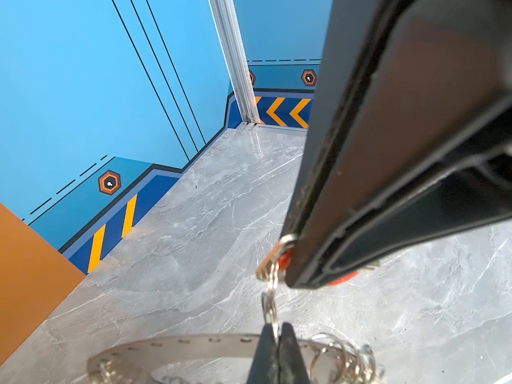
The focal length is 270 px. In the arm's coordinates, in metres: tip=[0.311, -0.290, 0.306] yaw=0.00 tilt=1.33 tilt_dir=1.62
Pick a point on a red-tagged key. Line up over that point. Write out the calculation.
Red-tagged key: at (287, 256)
Spot straight below the gripper: below the image
Gap right in the image ≈ 0.009 m
Gap up in the image ≈ 0.013 m
Image right, in the arm's axes = (cos(yaw), sin(yaw)) = (cos(0.00), sin(0.00)) = (1.000, 0.000)
Image up, in the arm's axes = (-sin(yaw), cos(yaw)) = (0.000, 1.000)
Move = gap right * image right + gap up * image up = 0.009 * (1.000, 0.000) + 0.013 * (0.000, 1.000) = (0.009, 0.013) m
Goal = tip + move = (0.311, -0.290) + (0.009, 0.013) = (0.320, -0.277) m
Length of the move = sqrt(0.009^2 + 0.013^2) = 0.016 m
Lined up already (within 0.02 m)? 0.016 < 0.02, so yes
